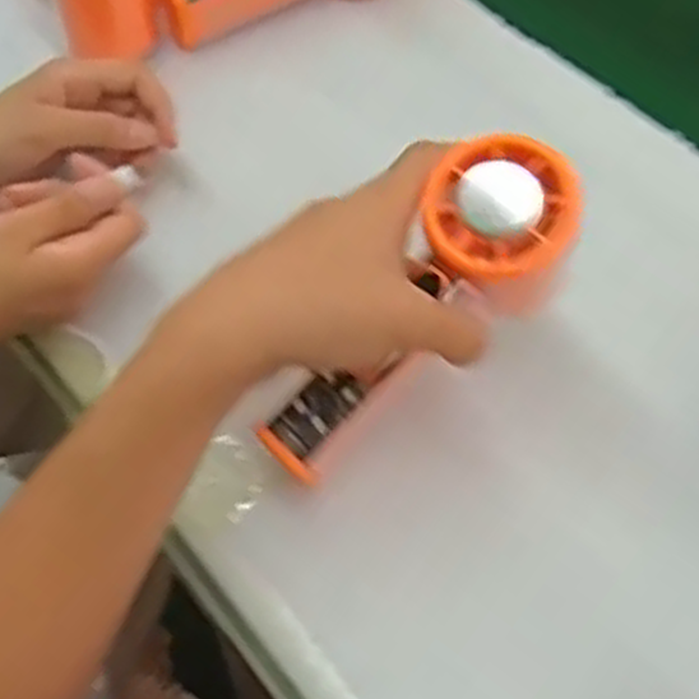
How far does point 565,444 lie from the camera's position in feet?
1.357

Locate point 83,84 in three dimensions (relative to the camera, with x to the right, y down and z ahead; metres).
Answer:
(-0.128, -0.127, 0.481)

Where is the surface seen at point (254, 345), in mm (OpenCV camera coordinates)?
(-31, -1, 328)

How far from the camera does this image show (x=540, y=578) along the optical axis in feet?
1.302

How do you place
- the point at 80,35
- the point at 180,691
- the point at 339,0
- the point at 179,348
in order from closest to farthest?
1. the point at 179,348
2. the point at 80,35
3. the point at 339,0
4. the point at 180,691

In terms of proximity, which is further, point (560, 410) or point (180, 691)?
point (180, 691)

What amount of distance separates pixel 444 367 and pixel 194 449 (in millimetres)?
119

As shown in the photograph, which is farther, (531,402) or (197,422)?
(531,402)

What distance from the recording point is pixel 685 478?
40.7 centimetres

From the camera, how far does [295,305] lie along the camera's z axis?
0.331m

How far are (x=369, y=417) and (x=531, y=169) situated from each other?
4.53 inches

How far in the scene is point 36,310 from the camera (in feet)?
1.382

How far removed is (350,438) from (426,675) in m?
0.096

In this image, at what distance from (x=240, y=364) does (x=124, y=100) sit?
221mm

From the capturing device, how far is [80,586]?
0.339 metres

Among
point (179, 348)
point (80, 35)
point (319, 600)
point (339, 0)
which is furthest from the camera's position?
point (339, 0)

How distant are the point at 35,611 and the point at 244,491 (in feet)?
0.334

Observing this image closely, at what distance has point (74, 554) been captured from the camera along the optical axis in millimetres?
335

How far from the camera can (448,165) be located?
0.385 m

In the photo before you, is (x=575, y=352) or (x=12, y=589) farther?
(x=575, y=352)

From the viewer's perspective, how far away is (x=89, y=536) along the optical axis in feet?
1.094

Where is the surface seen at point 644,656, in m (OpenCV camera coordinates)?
(0.112, 0.117, 0.381)

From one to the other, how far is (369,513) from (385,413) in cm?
4.1
